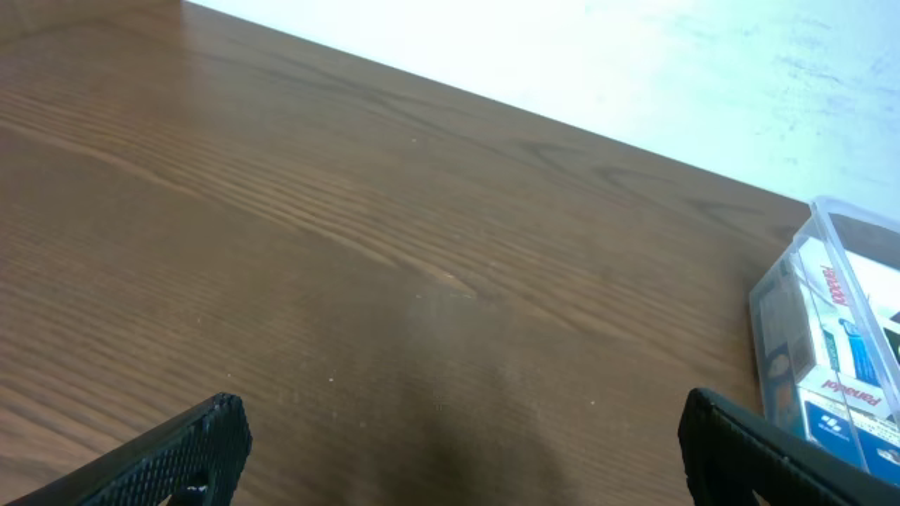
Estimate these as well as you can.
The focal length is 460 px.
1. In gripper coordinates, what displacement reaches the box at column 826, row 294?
right: 0.262 m / down: 0.093 m / forward: 0.202 m
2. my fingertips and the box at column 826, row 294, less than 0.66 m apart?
yes
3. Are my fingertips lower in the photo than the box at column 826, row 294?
yes
